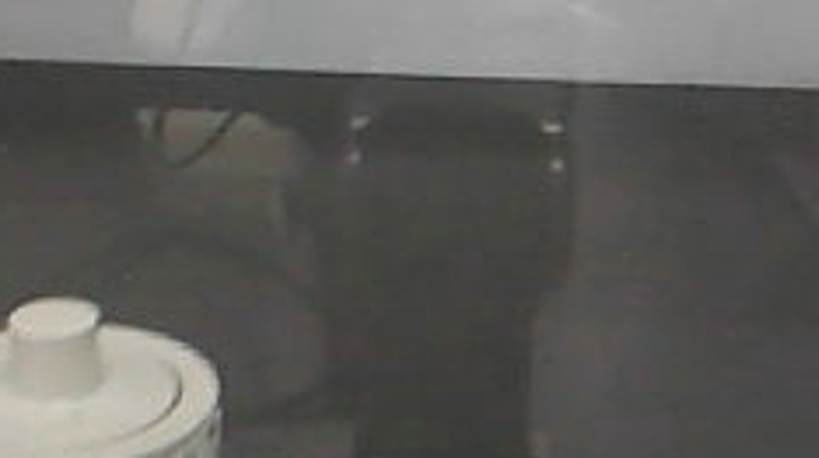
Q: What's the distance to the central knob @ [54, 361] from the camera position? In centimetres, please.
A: 43.2 centimetres.
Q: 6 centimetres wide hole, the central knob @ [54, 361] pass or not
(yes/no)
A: Yes.
